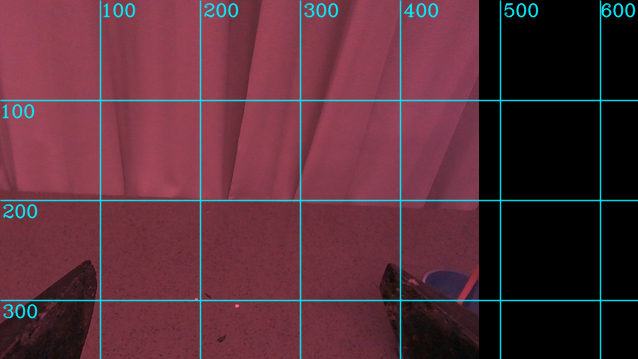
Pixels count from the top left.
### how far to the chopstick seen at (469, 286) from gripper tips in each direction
Right by 26.9 cm, down by 18.1 cm, forward by 19.0 cm

